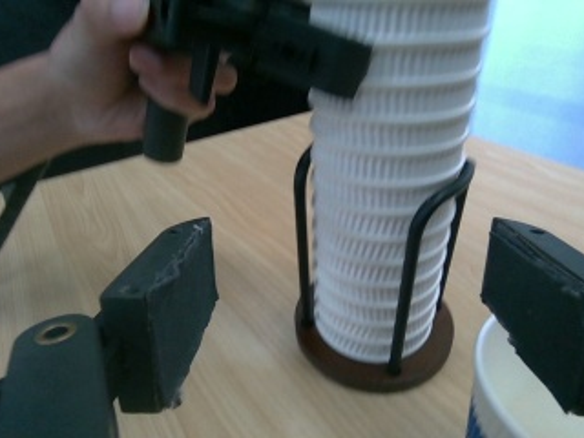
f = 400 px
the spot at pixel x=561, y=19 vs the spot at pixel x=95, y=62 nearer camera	the spot at pixel x=95, y=62
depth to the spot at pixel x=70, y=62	21.0 cm
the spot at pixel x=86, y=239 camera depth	39.0 cm
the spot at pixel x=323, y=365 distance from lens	24.0 cm
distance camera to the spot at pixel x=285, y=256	34.9 cm
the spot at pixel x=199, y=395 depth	24.1 cm
